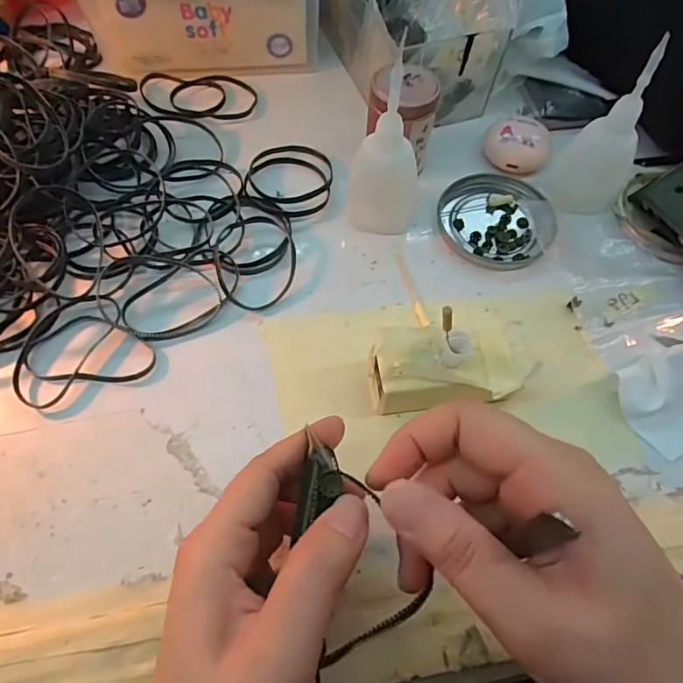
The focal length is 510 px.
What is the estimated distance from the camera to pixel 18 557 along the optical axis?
24.7cm

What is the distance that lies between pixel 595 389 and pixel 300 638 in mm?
217

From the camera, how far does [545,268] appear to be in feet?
1.072

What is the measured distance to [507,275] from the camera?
330mm

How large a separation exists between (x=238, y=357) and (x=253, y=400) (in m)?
0.029

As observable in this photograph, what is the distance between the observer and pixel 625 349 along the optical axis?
12.15 inches

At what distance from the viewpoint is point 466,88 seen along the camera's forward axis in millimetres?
382

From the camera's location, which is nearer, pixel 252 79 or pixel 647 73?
pixel 647 73

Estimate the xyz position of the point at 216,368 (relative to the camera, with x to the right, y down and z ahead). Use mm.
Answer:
(-73, 16, 298)

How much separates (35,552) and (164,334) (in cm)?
12.9

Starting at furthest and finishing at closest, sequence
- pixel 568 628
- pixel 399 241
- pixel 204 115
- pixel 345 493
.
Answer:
pixel 204 115, pixel 399 241, pixel 345 493, pixel 568 628

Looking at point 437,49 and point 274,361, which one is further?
point 437,49

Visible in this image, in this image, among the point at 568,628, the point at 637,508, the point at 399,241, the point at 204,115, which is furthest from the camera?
the point at 204,115

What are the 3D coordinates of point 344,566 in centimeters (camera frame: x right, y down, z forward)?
(0.1, 7.2, 16.4)

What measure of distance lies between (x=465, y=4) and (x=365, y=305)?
0.235 m

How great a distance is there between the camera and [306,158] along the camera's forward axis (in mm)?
376

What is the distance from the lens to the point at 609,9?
39.9 centimetres

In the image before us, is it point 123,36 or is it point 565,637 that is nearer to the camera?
point 565,637

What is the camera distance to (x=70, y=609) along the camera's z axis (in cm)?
23.4

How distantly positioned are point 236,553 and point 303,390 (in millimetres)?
121

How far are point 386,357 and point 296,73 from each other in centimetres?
29.9

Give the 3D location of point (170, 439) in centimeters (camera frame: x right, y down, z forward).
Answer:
(-9.3, 5.3, 27.7)

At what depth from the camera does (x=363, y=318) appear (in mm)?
316
